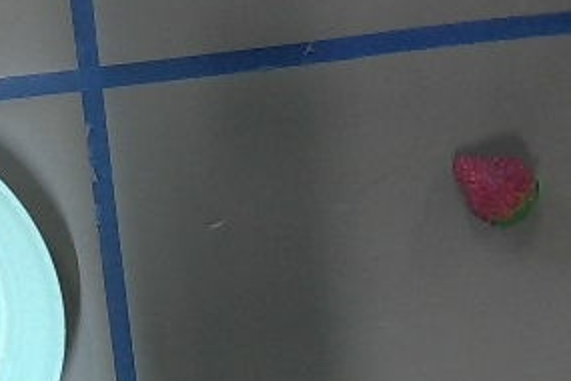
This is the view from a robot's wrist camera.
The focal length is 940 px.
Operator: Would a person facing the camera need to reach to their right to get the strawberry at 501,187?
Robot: no
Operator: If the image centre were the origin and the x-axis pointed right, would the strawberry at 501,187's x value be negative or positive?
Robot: positive
